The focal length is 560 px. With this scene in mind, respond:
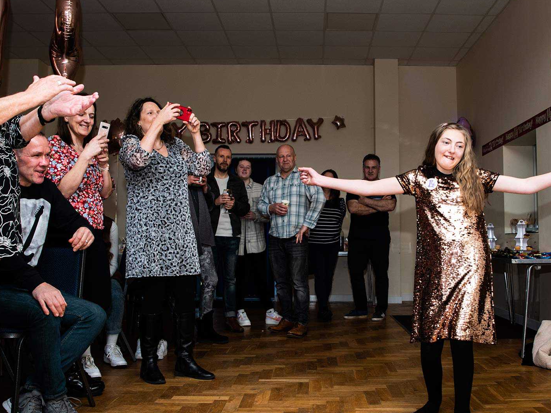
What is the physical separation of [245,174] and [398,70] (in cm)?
293

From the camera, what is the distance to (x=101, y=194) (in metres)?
3.45

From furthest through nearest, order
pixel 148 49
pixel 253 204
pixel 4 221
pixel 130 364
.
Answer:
pixel 148 49 > pixel 253 204 > pixel 130 364 > pixel 4 221

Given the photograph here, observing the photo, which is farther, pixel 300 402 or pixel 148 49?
pixel 148 49

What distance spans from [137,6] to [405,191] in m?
4.40

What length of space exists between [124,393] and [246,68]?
5476 millimetres

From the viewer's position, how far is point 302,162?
296 inches

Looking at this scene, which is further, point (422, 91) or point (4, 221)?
point (422, 91)

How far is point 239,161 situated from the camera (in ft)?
20.9

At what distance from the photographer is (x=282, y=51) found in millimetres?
7148

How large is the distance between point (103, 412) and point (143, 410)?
178 millimetres

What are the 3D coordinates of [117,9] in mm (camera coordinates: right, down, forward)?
(-1615, -2037, 5992)

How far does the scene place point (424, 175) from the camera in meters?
2.46

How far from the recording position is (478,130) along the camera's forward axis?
6568 millimetres

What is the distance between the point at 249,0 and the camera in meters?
5.70

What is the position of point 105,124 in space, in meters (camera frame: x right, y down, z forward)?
(-0.85, -0.41, 2.93)

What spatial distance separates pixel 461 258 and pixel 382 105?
17.3ft

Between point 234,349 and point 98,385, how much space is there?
123 cm

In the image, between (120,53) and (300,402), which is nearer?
(300,402)

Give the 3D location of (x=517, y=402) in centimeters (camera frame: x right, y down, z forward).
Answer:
(116, 94, 260)

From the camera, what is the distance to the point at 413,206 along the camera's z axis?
7.28 metres

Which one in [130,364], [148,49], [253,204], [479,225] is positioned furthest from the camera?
[148,49]

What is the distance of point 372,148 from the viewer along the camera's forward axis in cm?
745
